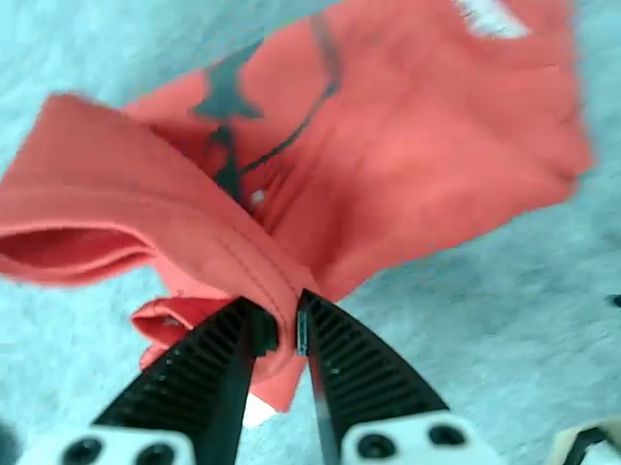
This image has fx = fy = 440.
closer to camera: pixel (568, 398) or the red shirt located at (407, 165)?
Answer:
Pretty sure it's the red shirt located at (407, 165).
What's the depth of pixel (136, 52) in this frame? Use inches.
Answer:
8.1 in from the camera.
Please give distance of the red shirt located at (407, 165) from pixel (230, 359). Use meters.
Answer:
Roughly 0.129 m.
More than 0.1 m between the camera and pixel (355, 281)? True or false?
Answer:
True
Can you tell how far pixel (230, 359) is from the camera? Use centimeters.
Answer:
Roughly 9.8 cm from the viewpoint.
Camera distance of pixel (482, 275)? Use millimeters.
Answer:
Somewhere near 231 mm.
